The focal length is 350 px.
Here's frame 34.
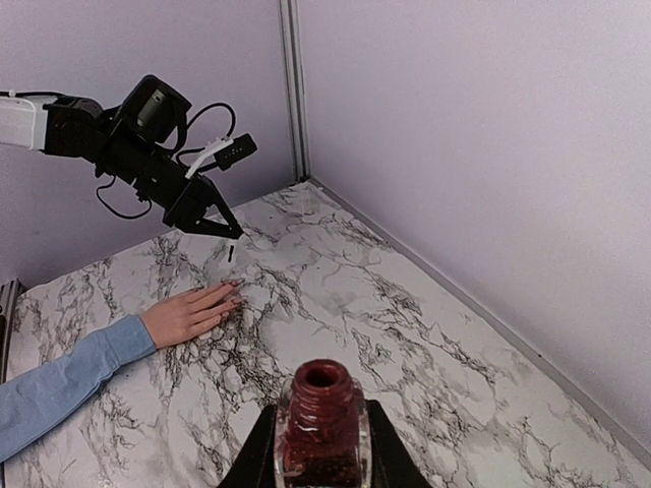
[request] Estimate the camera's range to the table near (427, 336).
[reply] roughly 441mm
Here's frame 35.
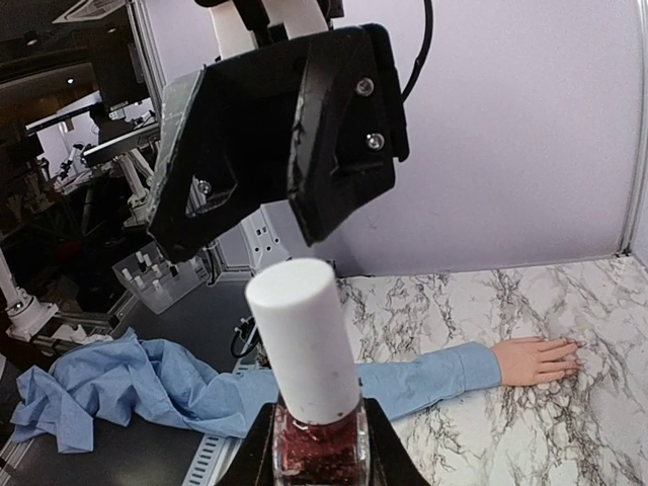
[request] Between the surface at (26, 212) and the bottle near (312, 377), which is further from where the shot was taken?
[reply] the surface at (26, 212)
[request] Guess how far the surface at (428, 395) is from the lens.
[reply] roughly 424mm
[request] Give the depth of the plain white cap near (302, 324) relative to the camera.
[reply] roughly 55mm
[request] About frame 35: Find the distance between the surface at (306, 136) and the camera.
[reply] roughly 82mm
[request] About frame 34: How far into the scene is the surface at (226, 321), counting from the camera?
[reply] roughly 486mm
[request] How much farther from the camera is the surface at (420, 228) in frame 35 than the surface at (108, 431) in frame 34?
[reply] 387mm
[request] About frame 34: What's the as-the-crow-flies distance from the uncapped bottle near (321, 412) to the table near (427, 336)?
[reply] roughly 409mm
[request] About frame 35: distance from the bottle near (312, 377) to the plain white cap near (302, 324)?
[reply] roughly 12mm
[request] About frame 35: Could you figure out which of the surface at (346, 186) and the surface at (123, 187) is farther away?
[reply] the surface at (123, 187)
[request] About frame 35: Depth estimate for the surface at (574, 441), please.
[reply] roughly 310mm
